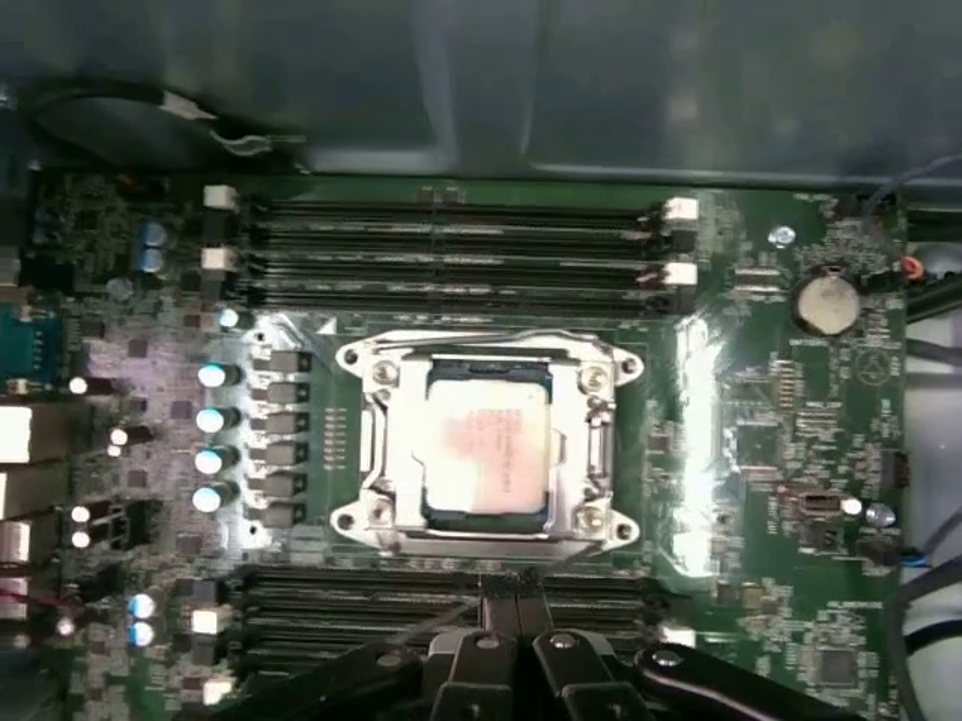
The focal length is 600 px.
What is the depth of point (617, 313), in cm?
20.1
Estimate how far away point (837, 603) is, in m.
0.201
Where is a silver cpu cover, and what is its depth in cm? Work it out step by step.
Location: (489, 427)
Edge pixels: (362, 439), (612, 446)
Span in pixels = √((612 - 362)² + (446 - 439)²) = 250 px
Real span ≈ 8.3 cm
Distance from the camera = focal length × real span / span in pixels = 600 × 8.3 / 250 = 19.9 cm
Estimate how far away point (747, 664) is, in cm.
20.1
